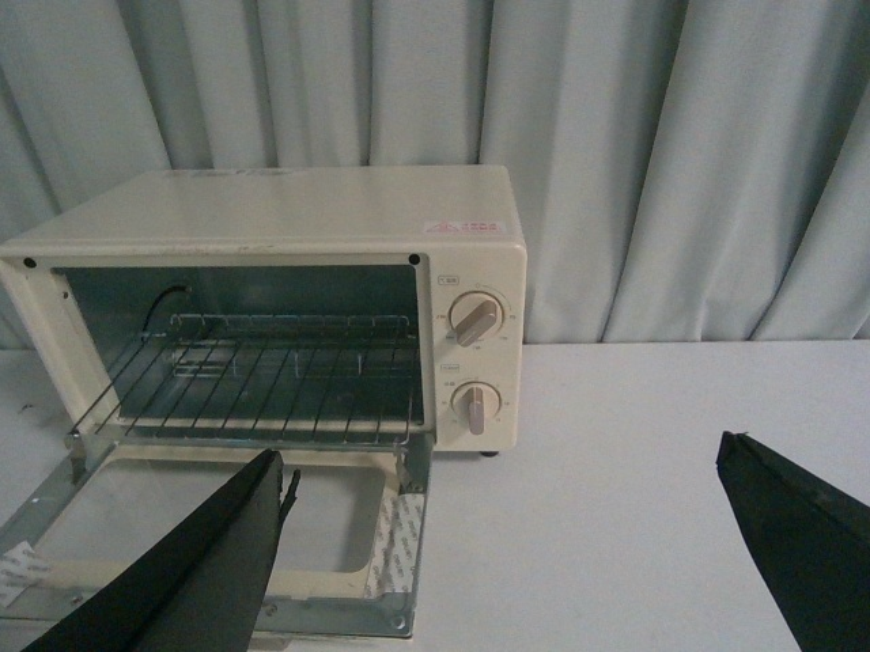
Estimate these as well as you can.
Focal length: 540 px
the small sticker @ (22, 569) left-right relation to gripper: Left
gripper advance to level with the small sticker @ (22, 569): 147 millimeters
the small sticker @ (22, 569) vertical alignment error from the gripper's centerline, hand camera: 238 millimeters down
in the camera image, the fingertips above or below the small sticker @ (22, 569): Above
